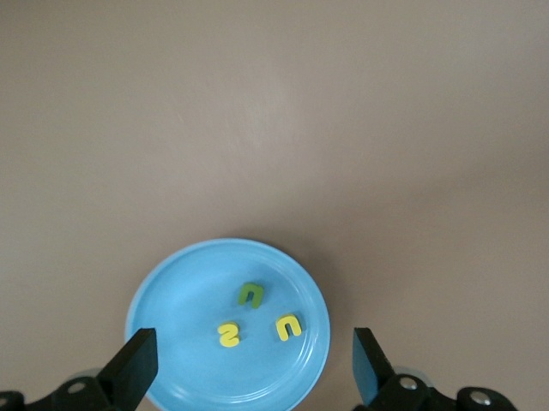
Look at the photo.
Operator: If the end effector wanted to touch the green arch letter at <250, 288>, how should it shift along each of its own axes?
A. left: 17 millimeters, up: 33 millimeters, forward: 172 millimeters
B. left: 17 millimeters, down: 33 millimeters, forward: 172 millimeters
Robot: B
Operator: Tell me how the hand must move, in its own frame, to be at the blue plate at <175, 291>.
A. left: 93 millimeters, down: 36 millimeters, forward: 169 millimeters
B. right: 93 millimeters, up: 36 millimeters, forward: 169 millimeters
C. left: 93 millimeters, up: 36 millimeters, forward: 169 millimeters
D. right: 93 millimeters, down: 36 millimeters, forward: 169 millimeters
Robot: A
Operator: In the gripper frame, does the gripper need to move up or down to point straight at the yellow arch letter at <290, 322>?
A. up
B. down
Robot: B
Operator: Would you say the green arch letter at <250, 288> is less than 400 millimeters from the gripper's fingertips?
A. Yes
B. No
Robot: A
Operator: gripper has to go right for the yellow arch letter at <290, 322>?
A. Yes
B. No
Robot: A
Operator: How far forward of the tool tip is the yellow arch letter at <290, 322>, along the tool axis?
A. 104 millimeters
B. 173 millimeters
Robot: B
